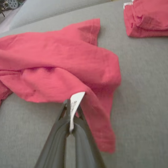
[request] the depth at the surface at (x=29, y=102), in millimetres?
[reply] 178
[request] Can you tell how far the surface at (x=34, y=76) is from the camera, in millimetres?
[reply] 153
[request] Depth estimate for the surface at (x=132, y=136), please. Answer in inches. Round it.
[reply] 5
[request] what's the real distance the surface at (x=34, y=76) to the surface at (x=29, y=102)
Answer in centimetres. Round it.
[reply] 5
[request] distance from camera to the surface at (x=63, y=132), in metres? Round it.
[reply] 0.07
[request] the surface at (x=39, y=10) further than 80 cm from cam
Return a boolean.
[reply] False
